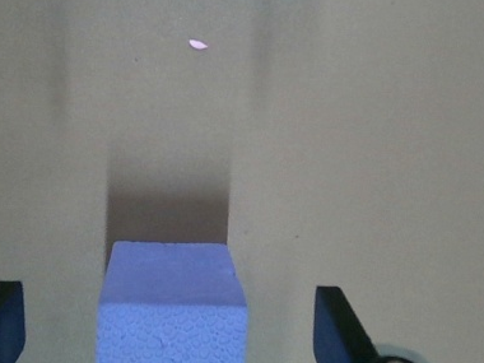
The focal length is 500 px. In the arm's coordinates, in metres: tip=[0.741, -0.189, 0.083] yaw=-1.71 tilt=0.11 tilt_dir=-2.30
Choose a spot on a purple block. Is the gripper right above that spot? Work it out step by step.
Purple block: pixel (173, 312)
Going straight down, the gripper lands at: (165, 221)
Offset right in the image ≈ 0.001 m
Offset up in the image ≈ -0.016 m
Image right, in the arm's axes = (cos(yaw), sin(yaw)) = (cos(-1.71), sin(-1.71)) = (-0.139, -0.990)
Image up, in the arm's axes = (-sin(yaw), cos(yaw)) = (0.990, -0.139)
Move = offset right × image right + offset up × image up = 0.001 × (-0.139, -0.990) + (-0.016) × (0.990, -0.139) = (-0.016, 0.001) m
Target = tip + move = (0.741, -0.189) + (-0.016, 0.001) = (0.725, -0.188) m
Distance to move = √((-0.016)² + 0.001²) = 0.016 m
Lined up (within 0.02 m)? 0.016 < 0.02, so yes
